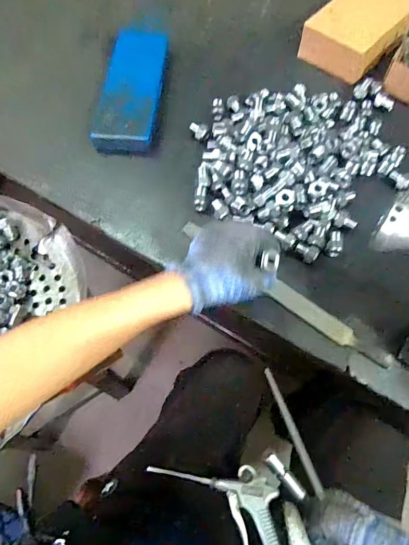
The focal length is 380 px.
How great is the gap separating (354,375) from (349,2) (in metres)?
0.617

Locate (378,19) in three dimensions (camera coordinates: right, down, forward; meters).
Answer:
(0.288, -0.418, 0.624)

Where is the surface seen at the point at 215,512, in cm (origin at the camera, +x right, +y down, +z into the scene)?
(1.4, 30.4, 47.9)

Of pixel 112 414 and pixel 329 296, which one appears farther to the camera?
pixel 112 414

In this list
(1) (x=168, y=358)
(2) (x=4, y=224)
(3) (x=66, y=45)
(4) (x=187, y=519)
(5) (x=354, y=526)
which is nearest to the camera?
(5) (x=354, y=526)

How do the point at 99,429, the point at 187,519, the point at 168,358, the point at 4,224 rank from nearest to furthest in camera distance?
the point at 187,519, the point at 4,224, the point at 99,429, the point at 168,358

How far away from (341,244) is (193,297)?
0.241 meters

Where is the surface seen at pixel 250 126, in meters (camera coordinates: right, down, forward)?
(0.064, -0.205, 0.528)

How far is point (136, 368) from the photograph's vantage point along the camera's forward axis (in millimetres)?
1015

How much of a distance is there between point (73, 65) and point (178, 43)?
0.194 meters

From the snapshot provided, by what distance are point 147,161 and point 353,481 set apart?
70.9cm

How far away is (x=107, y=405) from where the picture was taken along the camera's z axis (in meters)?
0.958

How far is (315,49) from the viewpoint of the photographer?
0.641 m

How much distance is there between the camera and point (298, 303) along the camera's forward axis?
1.522 ft

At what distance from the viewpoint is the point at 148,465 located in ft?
1.693

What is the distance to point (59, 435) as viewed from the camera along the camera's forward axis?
34.33 inches

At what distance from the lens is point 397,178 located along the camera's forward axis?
0.540 m

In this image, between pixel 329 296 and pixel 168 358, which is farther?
pixel 168 358

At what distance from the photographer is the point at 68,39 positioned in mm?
690

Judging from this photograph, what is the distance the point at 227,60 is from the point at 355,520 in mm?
698

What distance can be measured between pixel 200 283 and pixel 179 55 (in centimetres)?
51.9

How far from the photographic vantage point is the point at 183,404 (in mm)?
578
